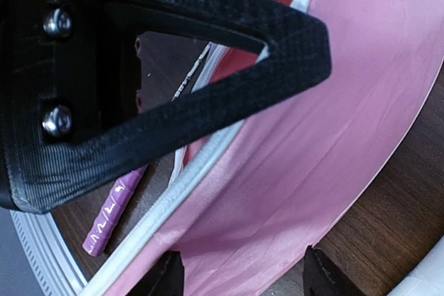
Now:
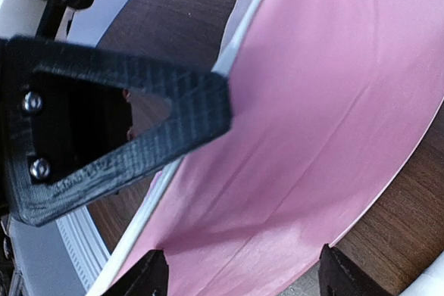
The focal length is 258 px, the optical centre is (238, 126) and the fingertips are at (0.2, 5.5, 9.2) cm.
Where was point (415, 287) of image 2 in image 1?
[402, 289]
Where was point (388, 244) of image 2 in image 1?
[372, 247]
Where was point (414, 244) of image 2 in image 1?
[397, 248]
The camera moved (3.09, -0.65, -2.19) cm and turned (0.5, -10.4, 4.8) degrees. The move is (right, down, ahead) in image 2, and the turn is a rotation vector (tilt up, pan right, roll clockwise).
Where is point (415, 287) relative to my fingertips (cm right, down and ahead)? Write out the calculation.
Match in image 1: (402, 289)
Lens distortion: too large to triangulate
Depth by eye: about 15.1 cm
Right of the camera: about 15.0 cm
Down from the camera: about 13.6 cm
Offset = (right, down, depth) - fingertips = (15.0, 13.6, 15.1) - (0.2, 5.5, 9.2) = (14.8, 8.1, 5.9) cm
Would the fingertips close on that exact spot? no
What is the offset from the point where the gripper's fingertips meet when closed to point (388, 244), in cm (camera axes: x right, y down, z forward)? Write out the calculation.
Match in image 1: (372, 247)
Lens distortion: noticeable, but triangulation still works here
Without the rotation = (372, 247) rotated by (-0.5, 10.4, -4.8) degrees = (451, 250)
Parallax in x = 451 - 388 = 63 px
Pixels from centre = 451 - 238 = 213 px
Depth = (focal length * move right - pixels from centre * move ahead) / parallax = (258 * 3.09 - 213 * (-2.19)) / 63 = (797.22 - (-466.47)) / 63 = 1263.69 / 63 = 20.1 cm
Right of the camera: about 14.5 cm
Down from the camera: about 11.4 cm
Offset = (right, down, depth) - fingertips = (14.5, 11.4, 20.1) - (0.2, 5.5, 9.2) = (14.3, 5.9, 10.9) cm
Would the fingertips close on that exact spot? no
